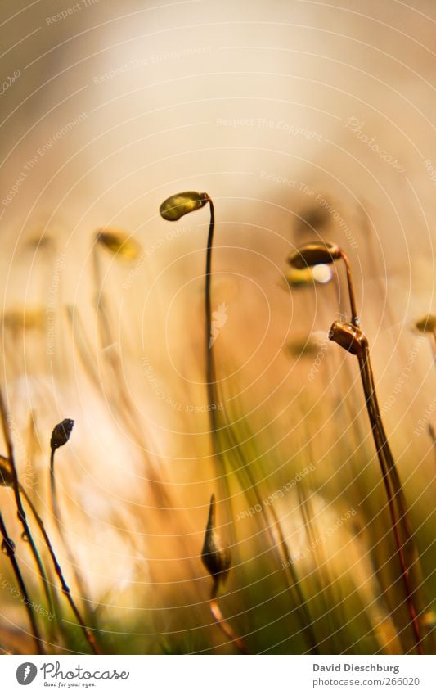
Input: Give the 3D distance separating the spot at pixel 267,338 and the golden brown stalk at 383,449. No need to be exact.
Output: The 3D distance between the spot at pixel 267,338 and the golden brown stalk at 383,449 comes to 9 mm.
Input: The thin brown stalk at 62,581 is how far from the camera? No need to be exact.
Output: Measured from the camera, the thin brown stalk at 62,581 is 47 mm away.
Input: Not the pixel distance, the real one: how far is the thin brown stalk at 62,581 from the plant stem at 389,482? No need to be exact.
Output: Measured in 3D, the distance from the thin brown stalk at 62,581 to the plant stem at 389,482 is 19 mm.
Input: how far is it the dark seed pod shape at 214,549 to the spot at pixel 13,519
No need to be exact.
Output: Straight-line distance, the dark seed pod shape at 214,549 to the spot at pixel 13,519: 12 mm.
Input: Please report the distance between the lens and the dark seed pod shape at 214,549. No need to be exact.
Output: The dark seed pod shape at 214,549 is at a depth of 46 mm.
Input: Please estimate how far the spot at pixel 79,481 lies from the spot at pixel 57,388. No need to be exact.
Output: The spot at pixel 57,388 lies at a distance from the spot at pixel 79,481 of about 5 mm.
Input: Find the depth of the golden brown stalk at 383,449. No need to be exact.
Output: The depth of the golden brown stalk at 383,449 is 46 mm.
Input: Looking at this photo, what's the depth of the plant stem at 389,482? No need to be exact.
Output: The camera sees the plant stem at 389,482 at a depth of 46 mm.
